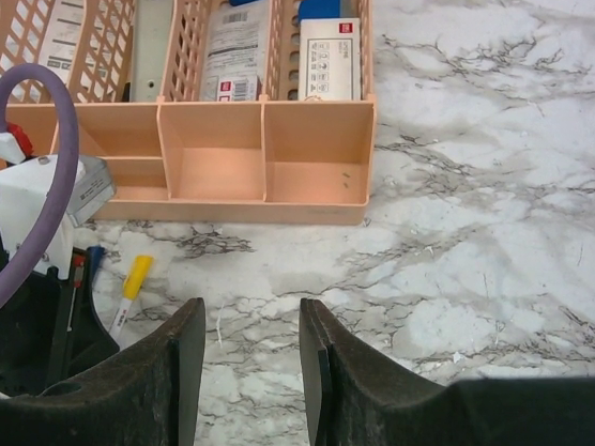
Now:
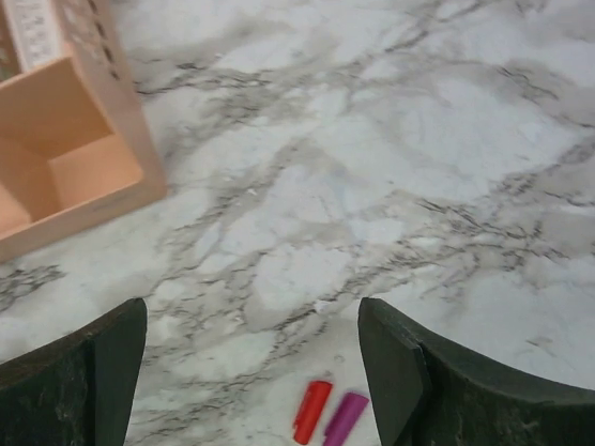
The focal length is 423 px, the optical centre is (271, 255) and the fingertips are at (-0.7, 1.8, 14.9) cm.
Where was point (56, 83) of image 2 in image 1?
[343, 115]
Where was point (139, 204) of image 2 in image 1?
[337, 222]
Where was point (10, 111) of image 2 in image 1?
[296, 119]
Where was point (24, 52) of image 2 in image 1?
[304, 82]
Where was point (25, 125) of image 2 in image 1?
[292, 132]
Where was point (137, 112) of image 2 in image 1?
[371, 156]
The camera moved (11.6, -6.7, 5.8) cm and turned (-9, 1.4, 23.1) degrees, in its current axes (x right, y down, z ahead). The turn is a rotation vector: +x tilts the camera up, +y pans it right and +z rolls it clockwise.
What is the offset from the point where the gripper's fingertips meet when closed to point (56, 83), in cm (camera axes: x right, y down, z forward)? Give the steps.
In image 1: (343, 115)
Lens distortion: small
With the camera's turn undone = (343, 115) rotated by (9, -1.4, -23.1) degrees = (259, 22)
Disparity in x = 259 - 56 = 203 px
Pixels from centre = 259 - 271 = -12 px
Depth = (focal length × move right - pixels from centre × move ahead) / disparity = (423 × 11.6 - (-12) × 5.8) / 203 = (4906.8 - (-69.6)) / 203 = 4976.4 / 203 = 24.5 cm
Right of the camera ≈ -12.7 cm
Down from the camera ≈ -10.1 cm
From the fingertips = (right, down, depth) - fingertips = (-12.7, -10.1, 24.5) - (-0.7, 1.8, 14.9) = (-12.0, -11.9, 9.6) cm
Would closing now pinch that exact spot? no
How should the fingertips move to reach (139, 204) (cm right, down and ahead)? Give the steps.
In image 1: (337, 222)
Lens distortion: small
With the camera's turn undone = (337, 222) rotated by (9, -1.4, -23.1) degrees = (296, 134)
Disparity in x = 296 - 139 = 157 px
Pixels from centre = 296 - 271 = 25 px
Depth = (focal length × move right - pixels from centre × move ahead) / disparity = (423 × 11.6 - 25 × 5.8) / 157 = (4906.8 - 145) / 157 = 4761.8 / 157 = 30.3 cm
Right of the camera = (x - centre x) × depth / focal length = (139 - 271) × 30.3 / 423 = -9.5 cm
Down from the camera = (y - centre y) × depth / focal length = (204 - 255) × 30.3 / 423 = -3.7 cm
From the fingertips = (right, down, depth) - fingertips = (-9.5, -3.7, 30.3) - (-0.7, 1.8, 14.9) = (-8.8, -5.5, 15.4) cm
Would closing now pinch that exact spot? no
